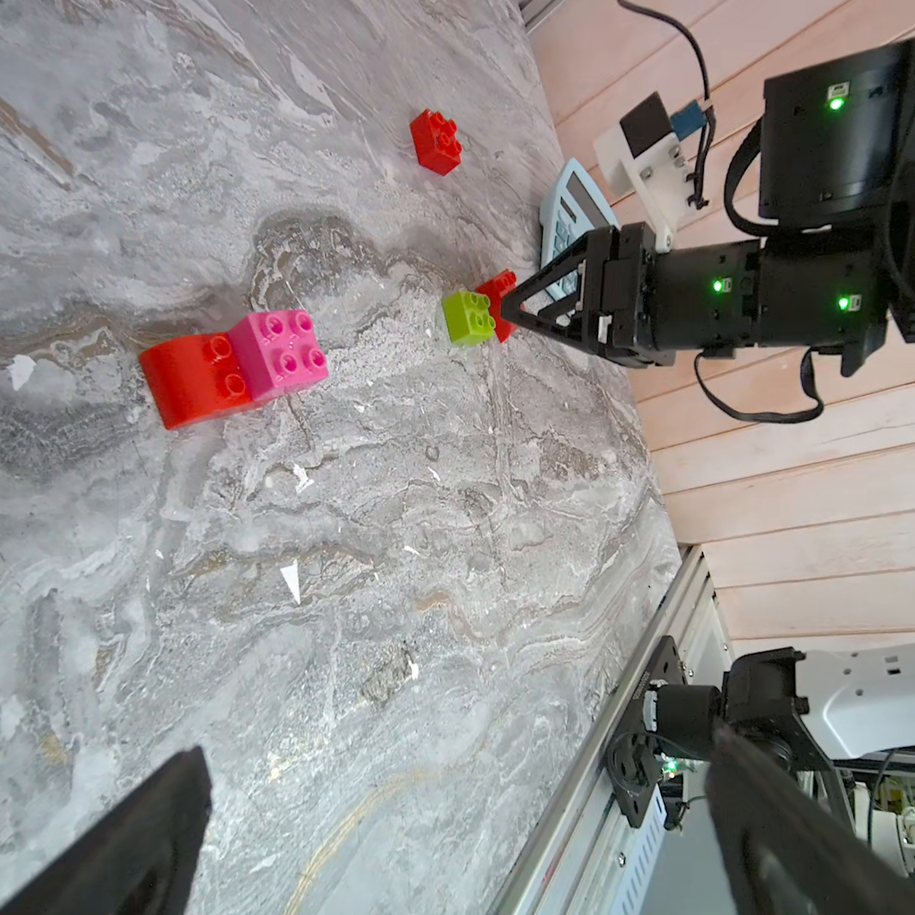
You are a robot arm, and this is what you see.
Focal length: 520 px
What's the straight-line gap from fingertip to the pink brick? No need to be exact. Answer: 0.18 m
